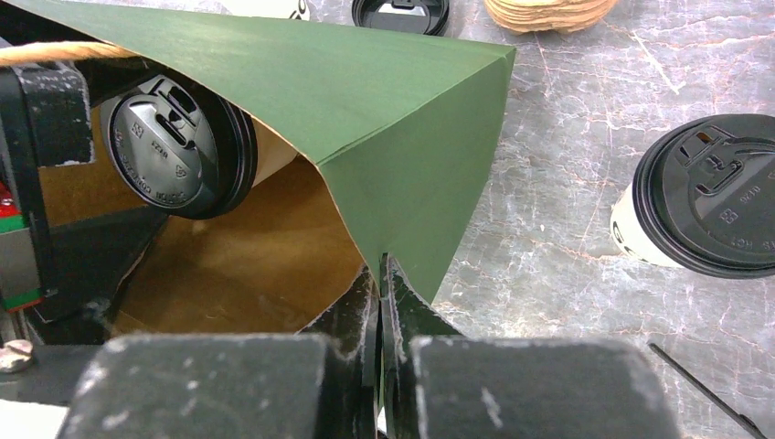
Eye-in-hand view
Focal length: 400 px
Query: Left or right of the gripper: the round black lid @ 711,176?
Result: The round black lid @ 711,176? right.
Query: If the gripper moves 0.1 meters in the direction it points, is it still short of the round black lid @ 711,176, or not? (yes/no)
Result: no
